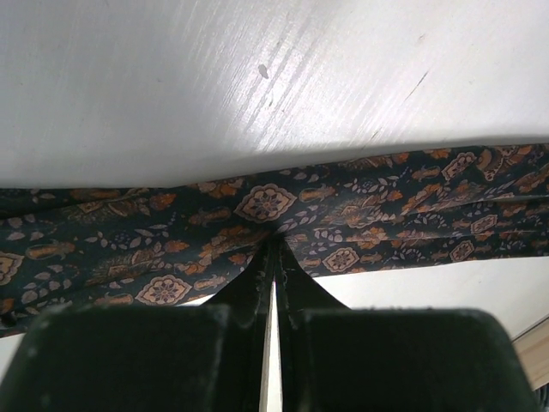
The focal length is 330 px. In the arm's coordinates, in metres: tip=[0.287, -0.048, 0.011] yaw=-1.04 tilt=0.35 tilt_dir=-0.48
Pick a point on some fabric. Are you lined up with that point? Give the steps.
Fabric: at (79, 246)
Where the gripper would land: (276, 240)
Gap right in the image ≈ -0.071 m
Gap up in the image ≈ 0.027 m
Image right, in the arm's axes = (cos(yaw), sin(yaw)) = (cos(-1.04), sin(-1.04)) = (0.506, -0.862)
Image up, in the arm's axes = (-sin(yaw), cos(yaw)) = (0.862, 0.506)
Move = gap right * image right + gap up * image up = -0.071 * (0.506, -0.862) + 0.027 * (0.862, 0.506) = (-0.013, 0.075) m
Target = tip + move = (0.287, -0.048) + (-0.013, 0.075) = (0.274, 0.027) m
Distance to move = sqrt((-0.013)^2 + 0.075^2) = 0.076 m
Lined up (within 0.02 m)? 0.076 >= 0.02, so no
